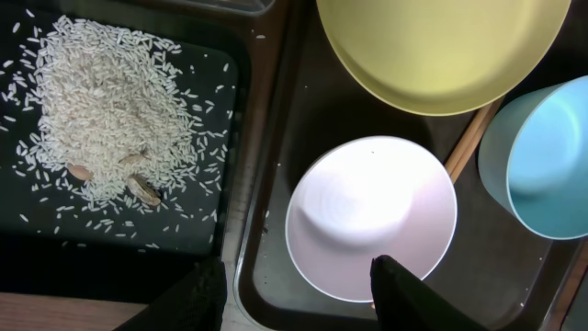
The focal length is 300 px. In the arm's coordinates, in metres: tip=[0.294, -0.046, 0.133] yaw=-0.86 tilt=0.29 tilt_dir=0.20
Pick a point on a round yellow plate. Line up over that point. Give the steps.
Round yellow plate: at (437, 54)
Where the gripper would land: (269, 173)
Gap right in the picture: about 0.128 m
Gap up in the picture: about 0.090 m
Picture right, in the arm's axes = (cos(yaw), sin(yaw)) = (cos(-0.86), sin(-0.86)) = (0.652, -0.758)
Picture up, in the arm's axes = (-sin(yaw), cos(yaw)) = (0.758, 0.652)
Move = gap right * picture right + gap up * picture up = 0.128 * (0.652, -0.758) + 0.090 * (0.758, 0.652) = (0.152, -0.038) m
New position = tip + move = (0.294, -0.046) + (0.152, -0.038) = (0.446, -0.084) m
Distance to move = sqrt(0.152^2 + (-0.038)^2) = 0.157 m
Lined up before moving (within 0.02 m)? 0.157 >= 0.02, so no
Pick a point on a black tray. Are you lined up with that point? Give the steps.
Black tray: at (499, 274)
Where the gripper would land: (269, 173)
Gap right in the picture: about 0.215 m
Gap up in the picture: about -0.102 m
Picture right, in the arm's axes = (cos(yaw), sin(yaw)) = (cos(-0.86), sin(-0.86)) = (0.652, -0.758)
Picture up, in the arm's axes = (-sin(yaw), cos(yaw)) = (0.758, 0.652)
Move = gap right * picture right + gap up * picture up = 0.215 * (0.652, -0.758) + (-0.102) * (0.758, 0.652) = (0.063, -0.229) m
New position = tip + move = (0.294, -0.046) + (0.063, -0.229) = (0.357, -0.275) m
Distance to move = sqrt(0.063^2 + (-0.229)^2) = 0.238 m
Lined up (within 0.02 m)? 0.238 >= 0.02, so no
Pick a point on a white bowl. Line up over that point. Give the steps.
White bowl: at (372, 208)
Where the gripper would land: (269, 173)
Gap right in the picture: about 0.085 m
Gap up in the picture: about -0.031 m
Picture right, in the arm's axes = (cos(yaw), sin(yaw)) = (cos(-0.86), sin(-0.86)) = (0.652, -0.758)
Picture up, in the arm's axes = (-sin(yaw), cos(yaw)) = (0.758, 0.652)
Move = gap right * picture right + gap up * picture up = 0.085 * (0.652, -0.758) + (-0.031) * (0.758, 0.652) = (0.032, -0.085) m
New position = tip + move = (0.294, -0.046) + (0.032, -0.085) = (0.326, -0.131) m
Distance to move = sqrt(0.032^2 + (-0.085)^2) = 0.091 m
Lined up before moving (within 0.02 m)? 0.091 >= 0.02, so no
